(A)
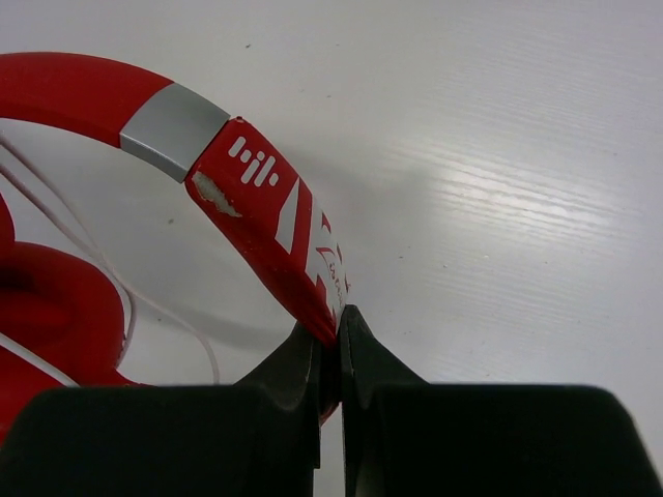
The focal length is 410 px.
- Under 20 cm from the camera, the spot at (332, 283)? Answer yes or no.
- Yes.
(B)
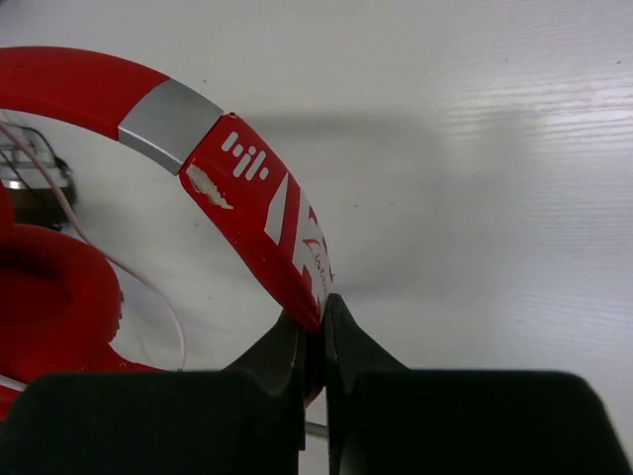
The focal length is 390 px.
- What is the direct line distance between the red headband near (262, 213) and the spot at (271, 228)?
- Somewhere around 0.4 cm.
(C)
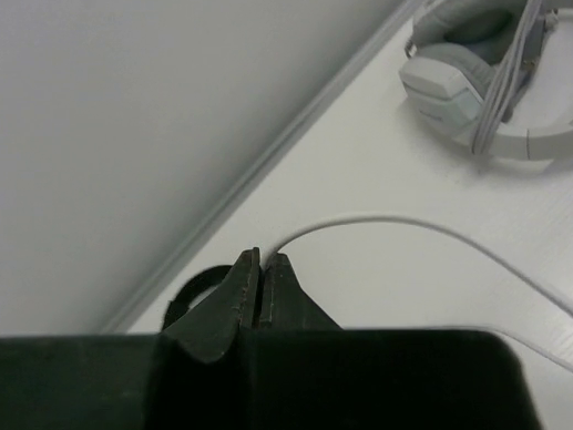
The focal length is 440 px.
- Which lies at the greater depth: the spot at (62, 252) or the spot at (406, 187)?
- It would be the spot at (62, 252).
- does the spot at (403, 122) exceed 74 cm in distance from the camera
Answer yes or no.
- No.
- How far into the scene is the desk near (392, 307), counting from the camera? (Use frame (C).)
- 42.4 cm from the camera.
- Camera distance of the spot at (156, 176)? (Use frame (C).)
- About 54.3 cm from the camera.
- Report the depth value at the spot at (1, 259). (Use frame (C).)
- 50.4 cm, roughly.
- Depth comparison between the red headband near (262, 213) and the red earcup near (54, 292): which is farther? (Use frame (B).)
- The red earcup is deeper.
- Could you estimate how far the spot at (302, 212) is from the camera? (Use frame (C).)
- The spot at (302, 212) sits about 51.5 cm away.
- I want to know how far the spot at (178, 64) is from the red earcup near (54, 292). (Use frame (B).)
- Estimated: 27.9 cm.
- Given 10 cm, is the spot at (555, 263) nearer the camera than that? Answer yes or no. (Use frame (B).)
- No.
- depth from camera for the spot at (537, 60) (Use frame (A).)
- Looks like 25.7 cm.
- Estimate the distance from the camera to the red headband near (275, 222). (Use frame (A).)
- Approximately 9.4 cm.
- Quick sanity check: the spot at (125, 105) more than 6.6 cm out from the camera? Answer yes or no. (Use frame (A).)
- Yes.
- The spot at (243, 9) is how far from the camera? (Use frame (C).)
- Maybe 46.5 cm.
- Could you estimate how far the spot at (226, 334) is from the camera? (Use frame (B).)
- It's roughly 43.4 cm from the lens.
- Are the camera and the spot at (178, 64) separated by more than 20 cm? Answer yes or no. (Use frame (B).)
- Yes.
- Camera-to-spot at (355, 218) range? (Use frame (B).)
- The spot at (355, 218) sits about 33.6 cm away.
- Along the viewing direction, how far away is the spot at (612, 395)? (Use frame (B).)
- Estimated at 28.9 cm.
